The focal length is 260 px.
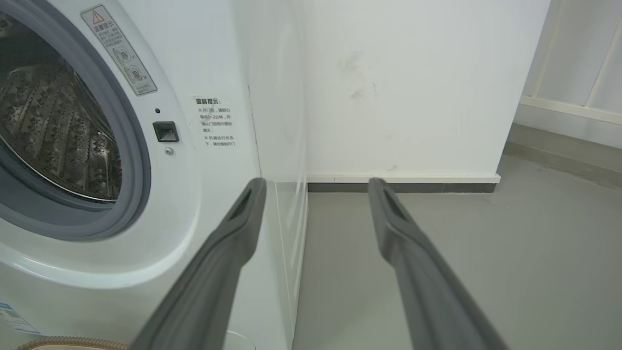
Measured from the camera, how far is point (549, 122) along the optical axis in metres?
1.236

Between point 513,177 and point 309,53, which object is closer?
point 309,53

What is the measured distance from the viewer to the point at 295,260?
1.834ft

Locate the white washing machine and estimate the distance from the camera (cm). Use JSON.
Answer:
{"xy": [199, 205], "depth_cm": 30.1}

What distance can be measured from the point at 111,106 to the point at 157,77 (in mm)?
65

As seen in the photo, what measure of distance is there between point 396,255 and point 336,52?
0.792 m

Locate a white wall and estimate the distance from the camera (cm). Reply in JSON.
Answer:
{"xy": [410, 79], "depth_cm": 78.6}

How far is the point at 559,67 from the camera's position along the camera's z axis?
109.6 centimetres

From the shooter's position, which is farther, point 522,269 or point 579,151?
point 579,151

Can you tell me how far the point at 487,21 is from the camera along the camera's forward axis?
0.692 meters

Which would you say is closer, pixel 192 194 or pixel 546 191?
pixel 192 194

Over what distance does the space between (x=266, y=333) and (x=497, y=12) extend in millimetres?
953

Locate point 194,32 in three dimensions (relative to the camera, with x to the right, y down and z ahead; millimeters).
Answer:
(-94, -115, 207)

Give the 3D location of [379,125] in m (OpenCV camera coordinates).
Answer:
(0.230, -0.167, 0.864)

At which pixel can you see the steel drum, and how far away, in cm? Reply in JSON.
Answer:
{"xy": [46, 121], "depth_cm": 57.1}

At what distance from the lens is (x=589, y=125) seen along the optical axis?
1.147 m

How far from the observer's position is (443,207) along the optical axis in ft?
2.979

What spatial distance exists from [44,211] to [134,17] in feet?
1.240

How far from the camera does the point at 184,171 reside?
0.984ft

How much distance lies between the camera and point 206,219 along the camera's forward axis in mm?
309
